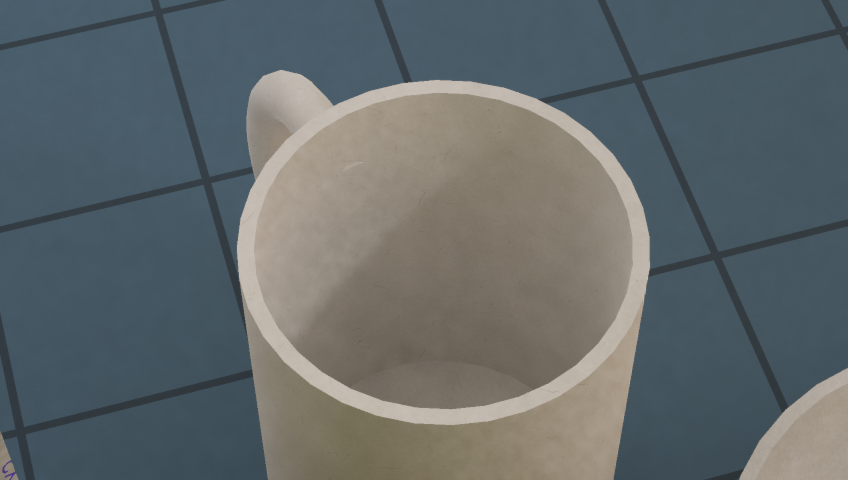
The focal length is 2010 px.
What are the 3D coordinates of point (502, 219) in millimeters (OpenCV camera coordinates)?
(16, -4, 405)

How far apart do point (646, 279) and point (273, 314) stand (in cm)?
7.9

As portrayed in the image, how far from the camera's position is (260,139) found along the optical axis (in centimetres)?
41.9

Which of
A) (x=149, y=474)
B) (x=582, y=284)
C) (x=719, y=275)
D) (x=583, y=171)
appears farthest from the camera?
(x=719, y=275)

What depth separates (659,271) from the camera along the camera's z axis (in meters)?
0.47

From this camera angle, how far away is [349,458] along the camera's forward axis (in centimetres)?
35.4

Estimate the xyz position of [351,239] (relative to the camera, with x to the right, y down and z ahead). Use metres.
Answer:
(-0.015, 0.000, 0.406)

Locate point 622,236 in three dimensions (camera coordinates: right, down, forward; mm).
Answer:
(36, -1, 367)

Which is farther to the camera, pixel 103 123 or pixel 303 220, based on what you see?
pixel 103 123

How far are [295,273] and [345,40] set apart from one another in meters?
0.13

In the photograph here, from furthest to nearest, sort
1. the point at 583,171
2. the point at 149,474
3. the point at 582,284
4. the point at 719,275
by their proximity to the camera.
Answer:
the point at 719,275 > the point at 149,474 > the point at 582,284 > the point at 583,171

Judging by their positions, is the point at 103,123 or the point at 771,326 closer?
the point at 771,326

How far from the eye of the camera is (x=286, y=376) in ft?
1.14

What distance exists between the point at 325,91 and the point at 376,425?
0.18 metres

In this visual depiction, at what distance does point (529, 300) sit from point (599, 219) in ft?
0.17

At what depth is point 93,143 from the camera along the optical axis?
19.53 inches

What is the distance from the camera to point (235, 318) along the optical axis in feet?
1.53

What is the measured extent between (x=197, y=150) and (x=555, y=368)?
0.373 ft

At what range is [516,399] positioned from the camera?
33.8 cm

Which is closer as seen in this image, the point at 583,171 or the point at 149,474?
the point at 583,171

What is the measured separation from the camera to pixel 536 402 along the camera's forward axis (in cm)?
33.8

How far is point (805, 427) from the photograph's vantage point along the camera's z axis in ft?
1.39

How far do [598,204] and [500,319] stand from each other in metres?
0.07
